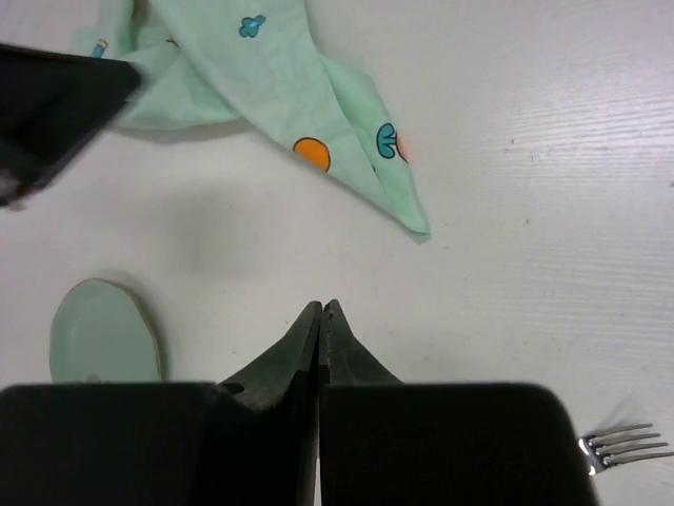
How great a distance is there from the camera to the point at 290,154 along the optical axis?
38.1cm

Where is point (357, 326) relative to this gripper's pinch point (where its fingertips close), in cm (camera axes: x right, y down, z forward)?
(2.1, 4.1, 20.8)

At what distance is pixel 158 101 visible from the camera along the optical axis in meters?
0.448

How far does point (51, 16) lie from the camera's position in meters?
0.543

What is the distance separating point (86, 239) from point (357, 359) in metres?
0.532

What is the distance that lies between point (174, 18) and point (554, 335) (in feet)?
1.499

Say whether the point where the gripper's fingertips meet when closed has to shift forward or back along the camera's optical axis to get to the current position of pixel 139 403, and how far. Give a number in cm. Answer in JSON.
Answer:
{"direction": "back", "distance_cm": 11.6}

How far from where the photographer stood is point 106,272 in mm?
500

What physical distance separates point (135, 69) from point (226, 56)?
205 mm

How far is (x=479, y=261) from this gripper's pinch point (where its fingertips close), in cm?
19.8

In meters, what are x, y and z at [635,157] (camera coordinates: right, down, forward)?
(0.193, -0.064, 0.268)

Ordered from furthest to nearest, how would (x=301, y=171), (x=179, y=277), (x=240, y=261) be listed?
(x=179, y=277) > (x=240, y=261) > (x=301, y=171)

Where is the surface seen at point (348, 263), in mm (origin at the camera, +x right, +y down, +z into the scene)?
(8, 6, 360)

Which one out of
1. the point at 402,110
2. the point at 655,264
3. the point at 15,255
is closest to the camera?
the point at 655,264

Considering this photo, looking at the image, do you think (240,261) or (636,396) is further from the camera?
(240,261)

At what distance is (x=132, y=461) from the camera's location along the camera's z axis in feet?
0.099

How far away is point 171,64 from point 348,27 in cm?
20.9

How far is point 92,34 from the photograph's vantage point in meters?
0.506

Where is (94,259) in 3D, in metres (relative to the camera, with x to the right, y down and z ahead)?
(-0.302, 0.004, 0.509)

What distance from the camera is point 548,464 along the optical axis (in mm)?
30

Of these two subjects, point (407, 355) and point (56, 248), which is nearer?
point (407, 355)

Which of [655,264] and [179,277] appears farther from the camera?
[179,277]

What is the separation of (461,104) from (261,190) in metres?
0.193

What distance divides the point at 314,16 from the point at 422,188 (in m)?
0.187

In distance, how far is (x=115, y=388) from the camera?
0.111 ft

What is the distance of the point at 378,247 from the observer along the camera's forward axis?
1.138 feet

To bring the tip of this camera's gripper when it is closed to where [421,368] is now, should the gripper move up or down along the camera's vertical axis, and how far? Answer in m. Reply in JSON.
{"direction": "down", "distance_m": 0.071}
